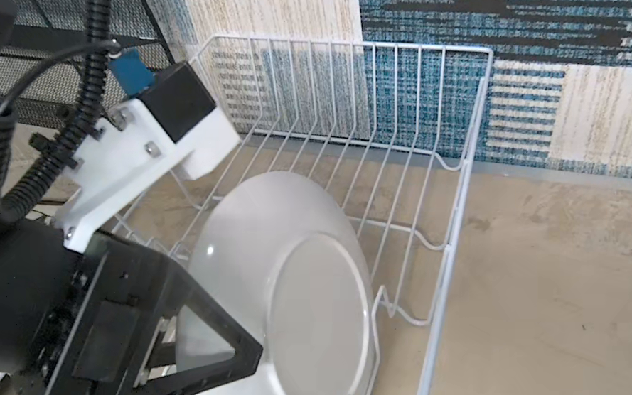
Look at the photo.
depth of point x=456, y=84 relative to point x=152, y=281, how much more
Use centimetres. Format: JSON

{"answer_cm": 31.2}

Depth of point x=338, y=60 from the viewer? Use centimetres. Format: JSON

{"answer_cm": 54.7}

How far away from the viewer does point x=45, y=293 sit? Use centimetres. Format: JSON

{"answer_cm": 18.9}

